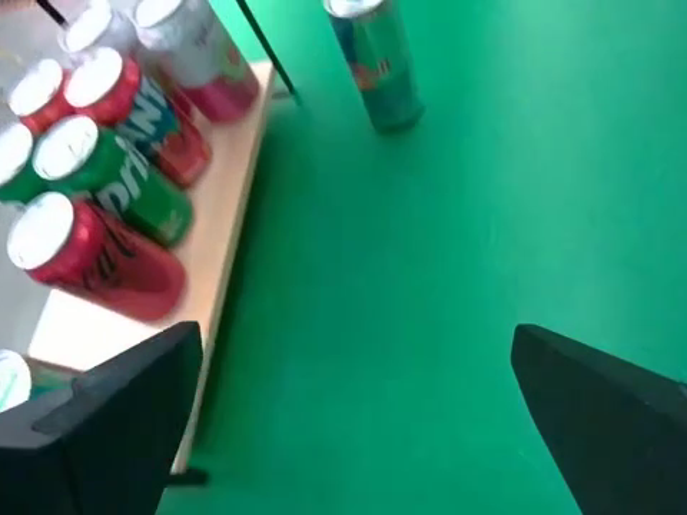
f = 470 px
the spot at pixel (553, 75) camera range: 16 inches
measured depth of the spot at pixel (20, 246): 11 inches
range to the spot at pixel (435, 355): 14 inches
camera-to-spot at pixel (548, 70) distance: 16 inches
the spot at pixel (604, 66) depth from viewpoint: 16 inches
